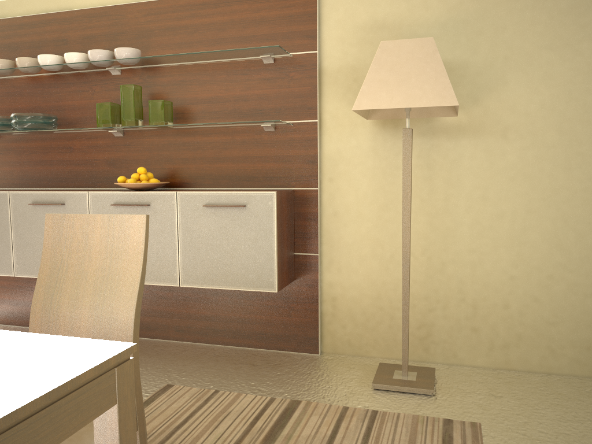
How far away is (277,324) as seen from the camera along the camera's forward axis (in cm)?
327

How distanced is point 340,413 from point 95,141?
2428 millimetres

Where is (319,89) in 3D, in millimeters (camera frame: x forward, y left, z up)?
(3084, -141, 795)

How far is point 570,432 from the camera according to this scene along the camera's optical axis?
223cm

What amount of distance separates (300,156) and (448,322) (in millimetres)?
1320

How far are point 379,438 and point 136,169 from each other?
7.57 ft

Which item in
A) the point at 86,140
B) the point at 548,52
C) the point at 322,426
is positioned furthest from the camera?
the point at 86,140

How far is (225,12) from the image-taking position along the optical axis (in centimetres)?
318

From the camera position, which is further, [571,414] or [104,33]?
[104,33]

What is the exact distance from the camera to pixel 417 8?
9.49 feet

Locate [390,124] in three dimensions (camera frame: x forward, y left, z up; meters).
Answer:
(2.99, -0.55, 0.57)

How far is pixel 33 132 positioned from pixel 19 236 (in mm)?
704

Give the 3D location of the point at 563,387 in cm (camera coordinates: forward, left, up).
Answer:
(270, -141, -87)

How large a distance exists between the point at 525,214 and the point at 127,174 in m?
2.52

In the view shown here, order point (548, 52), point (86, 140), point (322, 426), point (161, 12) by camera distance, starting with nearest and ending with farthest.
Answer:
point (322, 426) → point (548, 52) → point (161, 12) → point (86, 140)

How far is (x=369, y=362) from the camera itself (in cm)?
308

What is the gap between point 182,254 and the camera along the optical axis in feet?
9.95

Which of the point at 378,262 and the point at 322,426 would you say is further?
the point at 378,262

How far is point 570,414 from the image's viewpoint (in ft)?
7.86

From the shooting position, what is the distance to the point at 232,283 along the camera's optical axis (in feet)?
9.70

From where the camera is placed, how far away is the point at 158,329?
3.53 meters

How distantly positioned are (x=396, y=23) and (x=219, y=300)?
202cm

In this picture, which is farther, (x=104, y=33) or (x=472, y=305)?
(x=104, y=33)
